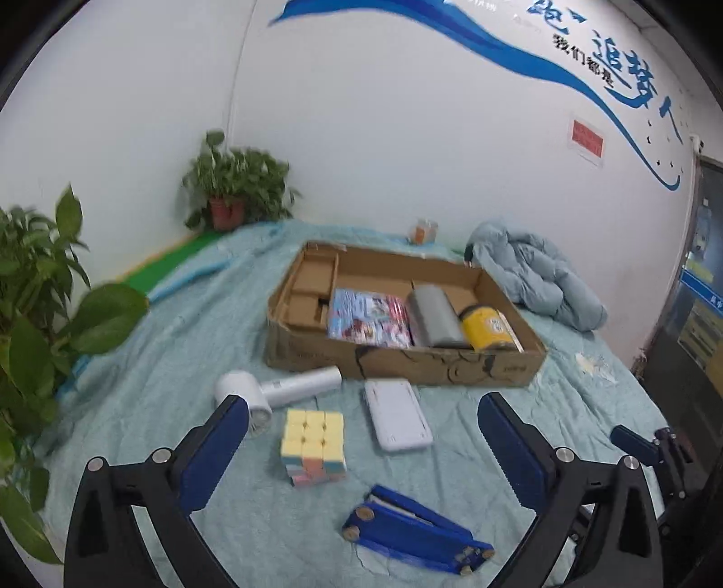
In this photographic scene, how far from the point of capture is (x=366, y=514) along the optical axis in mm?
190

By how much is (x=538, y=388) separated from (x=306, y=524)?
0.424 m

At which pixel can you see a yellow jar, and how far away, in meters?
(485,333), 0.395 meters

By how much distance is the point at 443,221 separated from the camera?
110.0 cm

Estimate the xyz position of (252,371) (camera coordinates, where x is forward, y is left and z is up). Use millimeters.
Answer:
(369, 155, -81)

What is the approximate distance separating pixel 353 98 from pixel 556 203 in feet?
3.389

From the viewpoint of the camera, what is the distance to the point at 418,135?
92.4cm

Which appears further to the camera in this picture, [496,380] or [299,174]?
[299,174]

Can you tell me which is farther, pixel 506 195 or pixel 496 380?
pixel 506 195

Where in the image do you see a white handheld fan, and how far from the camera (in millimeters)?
[279, 391], 313 millimeters

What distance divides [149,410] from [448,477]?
374mm

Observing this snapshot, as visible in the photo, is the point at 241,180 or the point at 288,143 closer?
the point at 241,180

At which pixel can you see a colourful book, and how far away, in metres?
(368, 319), 0.460 metres

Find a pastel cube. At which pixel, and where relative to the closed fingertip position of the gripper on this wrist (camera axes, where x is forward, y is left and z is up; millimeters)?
[312, 446], offset (104, 45, -87)

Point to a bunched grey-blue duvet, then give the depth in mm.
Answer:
(537,276), 664 mm

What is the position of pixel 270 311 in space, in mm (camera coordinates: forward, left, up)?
(377, 127, 4)

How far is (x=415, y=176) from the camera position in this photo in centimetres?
101.2

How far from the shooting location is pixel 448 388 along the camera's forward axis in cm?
40.1

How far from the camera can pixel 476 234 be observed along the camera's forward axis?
0.811 meters

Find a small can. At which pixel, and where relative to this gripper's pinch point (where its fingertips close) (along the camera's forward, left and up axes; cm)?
(422, 231), offset (90.9, -24.0, 35.9)

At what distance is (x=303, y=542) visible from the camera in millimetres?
187

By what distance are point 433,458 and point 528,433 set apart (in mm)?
256

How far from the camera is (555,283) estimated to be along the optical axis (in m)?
0.654
